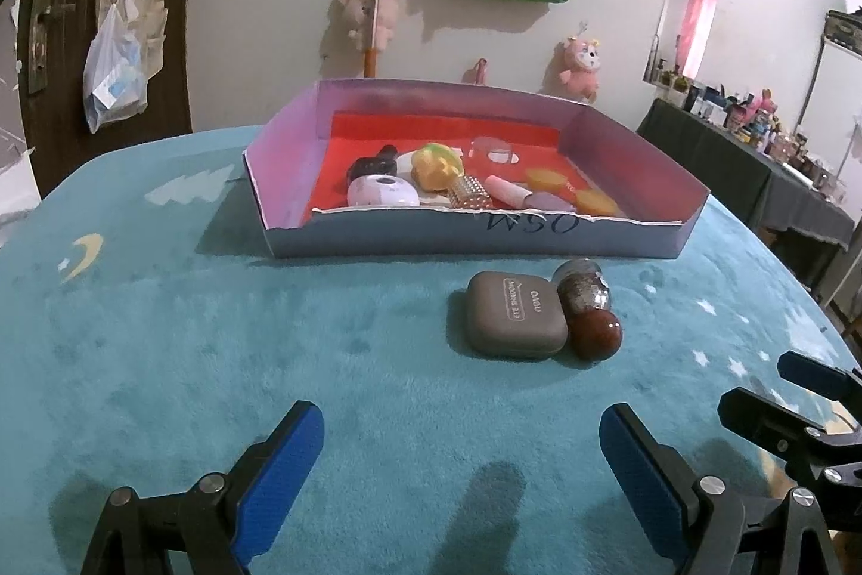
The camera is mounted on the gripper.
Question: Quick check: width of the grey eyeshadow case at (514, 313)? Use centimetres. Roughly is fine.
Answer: About 5 centimetres.

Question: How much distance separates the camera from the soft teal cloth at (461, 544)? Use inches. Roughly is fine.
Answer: About 4 inches.

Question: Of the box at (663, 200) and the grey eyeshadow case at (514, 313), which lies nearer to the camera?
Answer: The grey eyeshadow case.

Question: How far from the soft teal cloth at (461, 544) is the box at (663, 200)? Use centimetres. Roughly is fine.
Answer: About 31 centimetres.

